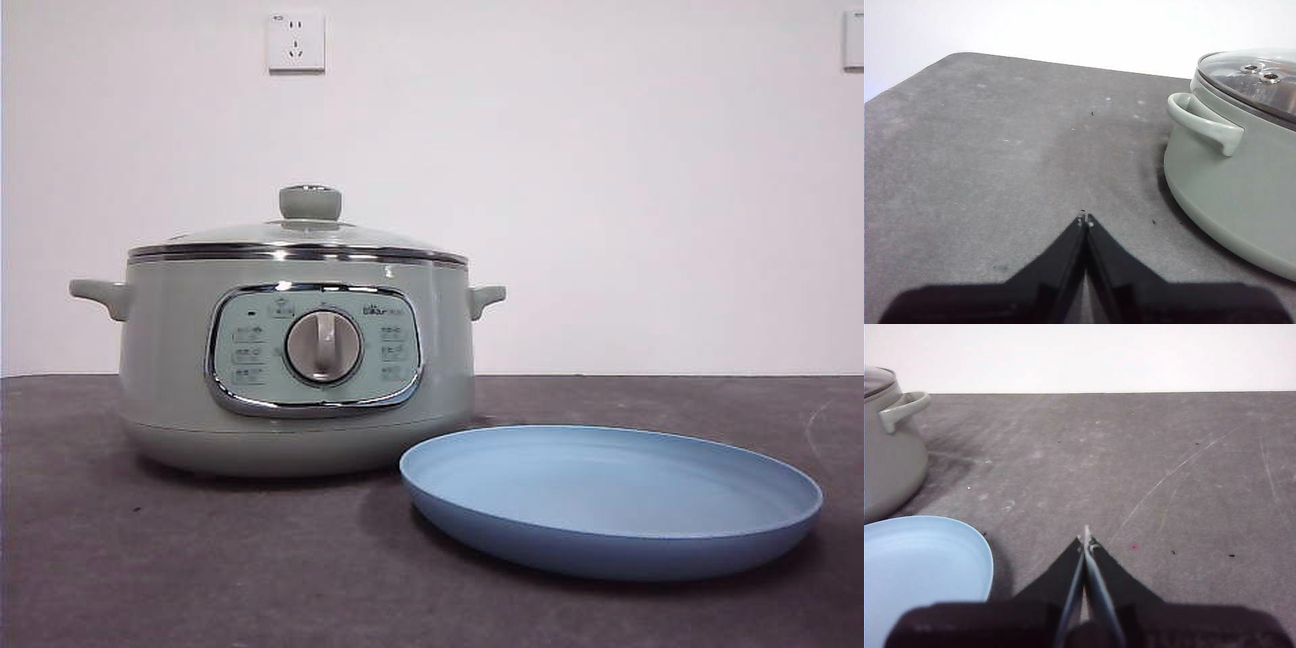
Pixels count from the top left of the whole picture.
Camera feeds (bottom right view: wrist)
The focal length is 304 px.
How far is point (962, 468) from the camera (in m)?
0.458
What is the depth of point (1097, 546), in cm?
11.7
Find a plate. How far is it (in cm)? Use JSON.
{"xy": [921, 571], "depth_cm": 28.1}
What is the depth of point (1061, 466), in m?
0.450
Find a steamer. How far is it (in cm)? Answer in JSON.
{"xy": [887, 449], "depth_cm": 32.7}
